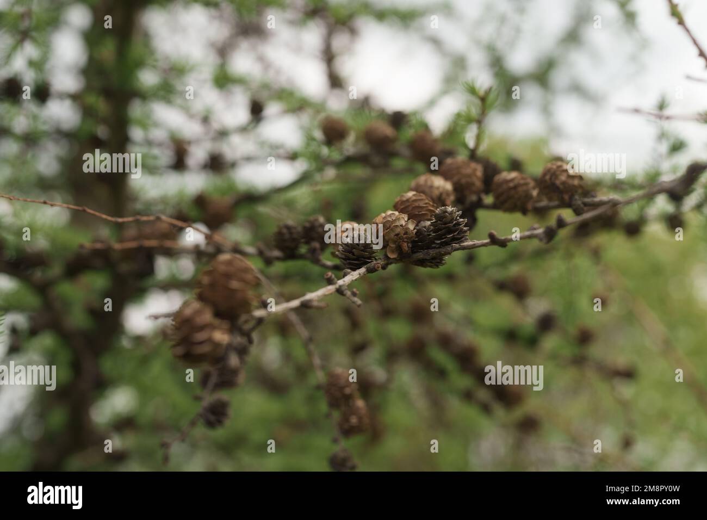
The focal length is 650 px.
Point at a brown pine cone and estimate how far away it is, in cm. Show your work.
Location: (228, 285)
Endpoints: (224, 317), (232, 252)
Size in pixels = √((232 - 224)² + (317 - 252)²) = 65 px
Physical size ≈ 2.7 cm
Depth = focal length × physical size / size in pixels = 650 × 2.7 / 65 = 27.0 cm
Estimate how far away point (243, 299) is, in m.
0.266
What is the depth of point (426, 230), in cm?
27.8
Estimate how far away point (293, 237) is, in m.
0.343
